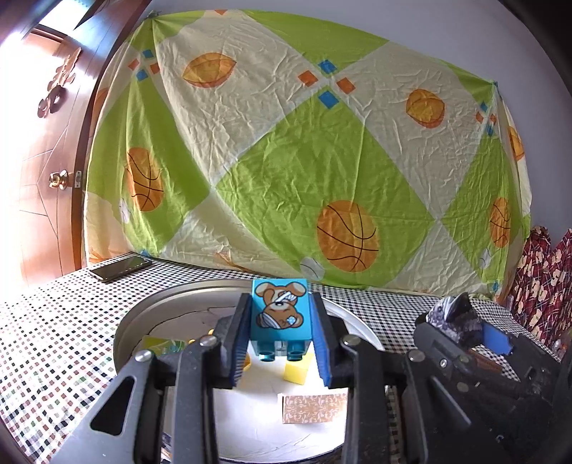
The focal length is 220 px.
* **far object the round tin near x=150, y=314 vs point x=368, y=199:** point x=368, y=199
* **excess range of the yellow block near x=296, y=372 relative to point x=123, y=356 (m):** 0.05
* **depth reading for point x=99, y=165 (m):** 0.44
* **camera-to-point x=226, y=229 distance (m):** 0.50
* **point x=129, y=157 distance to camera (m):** 0.43
